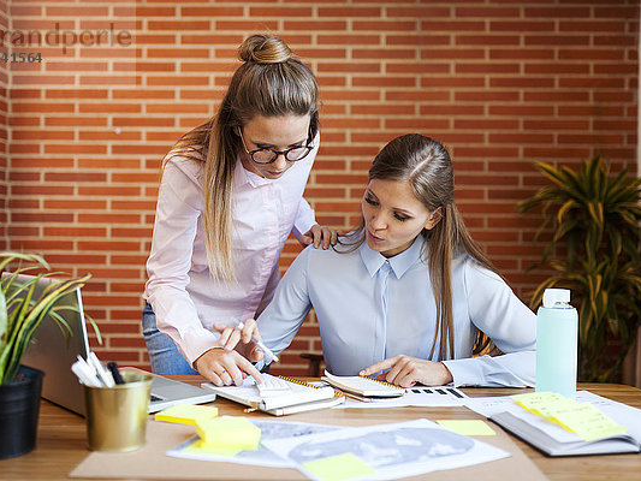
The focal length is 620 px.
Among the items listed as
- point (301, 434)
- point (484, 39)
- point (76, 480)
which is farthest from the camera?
point (484, 39)

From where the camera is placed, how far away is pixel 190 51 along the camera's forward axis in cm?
310

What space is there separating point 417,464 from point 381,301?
2.77 ft

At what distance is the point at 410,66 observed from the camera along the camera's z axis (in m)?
3.10

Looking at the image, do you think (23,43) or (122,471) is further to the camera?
(23,43)

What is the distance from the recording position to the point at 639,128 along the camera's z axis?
3.09m

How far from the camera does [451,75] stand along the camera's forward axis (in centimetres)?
309

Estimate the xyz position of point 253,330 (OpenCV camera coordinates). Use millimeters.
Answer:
(-158, 210, 1456)

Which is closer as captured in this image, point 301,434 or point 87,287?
point 301,434

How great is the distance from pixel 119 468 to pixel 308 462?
28 centimetres

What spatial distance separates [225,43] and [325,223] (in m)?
1.02

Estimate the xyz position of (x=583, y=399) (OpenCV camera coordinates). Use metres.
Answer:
(0.58, 0.35, 1.37)

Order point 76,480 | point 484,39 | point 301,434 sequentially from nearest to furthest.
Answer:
point 76,480
point 301,434
point 484,39

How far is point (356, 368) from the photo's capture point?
69.9 inches

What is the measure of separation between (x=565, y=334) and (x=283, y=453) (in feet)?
2.12

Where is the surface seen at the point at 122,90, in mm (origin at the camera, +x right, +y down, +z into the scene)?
(-999, -753, 3122)

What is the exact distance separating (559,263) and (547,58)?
102 centimetres

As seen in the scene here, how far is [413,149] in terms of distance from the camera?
1.70m

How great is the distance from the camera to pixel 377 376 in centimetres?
158

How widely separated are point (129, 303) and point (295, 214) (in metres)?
1.51

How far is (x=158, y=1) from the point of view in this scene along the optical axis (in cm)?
309

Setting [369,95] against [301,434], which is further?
[369,95]

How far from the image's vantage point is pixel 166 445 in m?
1.03
